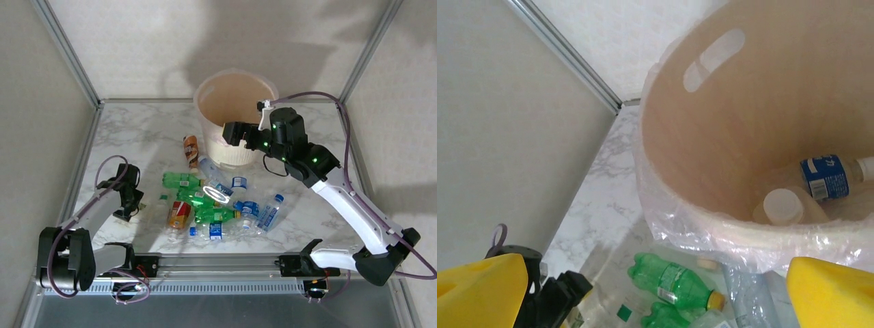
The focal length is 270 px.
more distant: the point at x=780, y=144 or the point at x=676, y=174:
The point at x=780, y=144
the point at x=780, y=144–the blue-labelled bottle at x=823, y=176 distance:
7.7 centimetres
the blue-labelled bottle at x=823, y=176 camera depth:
36.6 centimetres
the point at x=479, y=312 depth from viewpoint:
7.1 centimetres
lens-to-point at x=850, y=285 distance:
6.9 centimetres
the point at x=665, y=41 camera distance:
62.1 centimetres
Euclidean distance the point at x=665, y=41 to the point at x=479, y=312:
64.5 centimetres
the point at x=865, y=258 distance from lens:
11.9 centimetres
